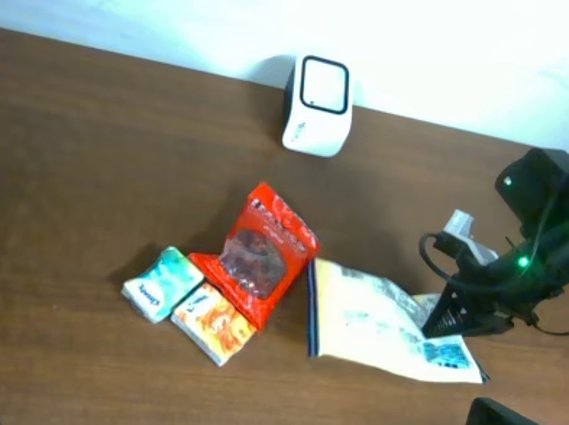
Prompt: Going from the top of the image toward the bottom, which do you get to later: the white barcode scanner @ (317,88) or the small teal packet @ (159,288)?
Response: the small teal packet

Prompt: If the robot must leave behind whichever item appears nearer the top of the photo, which of the white barcode scanner @ (317,88) or the small teal packet @ (159,288) does it take?
Response: the small teal packet

Prompt: If a zoomed-in crop is centered on the white barcode scanner @ (317,88) and I want it on the small teal packet @ (159,288) instead, which way do I slide the crop, right or left?
Response: left

Prompt: If someone named the wrong side of the small teal packet @ (159,288) for the white barcode scanner @ (317,88) from the camera's view, which side would the error say: left or right?
Response: left

